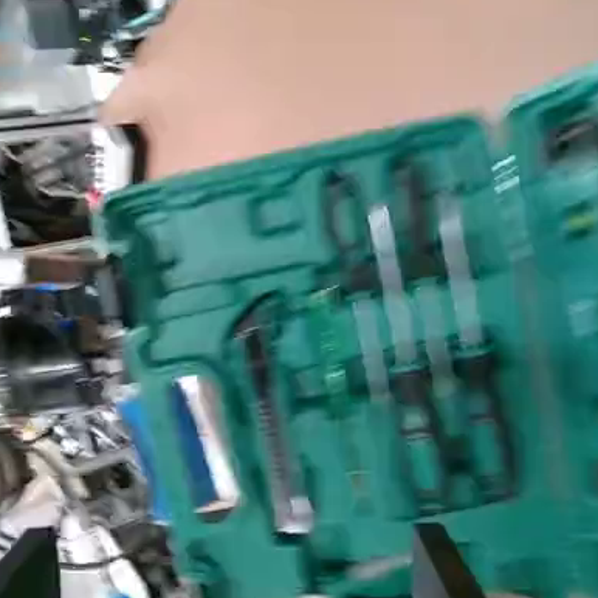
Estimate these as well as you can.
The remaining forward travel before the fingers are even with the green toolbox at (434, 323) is 18.4 cm.
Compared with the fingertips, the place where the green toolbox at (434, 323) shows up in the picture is higher.
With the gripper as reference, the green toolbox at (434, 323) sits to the right.
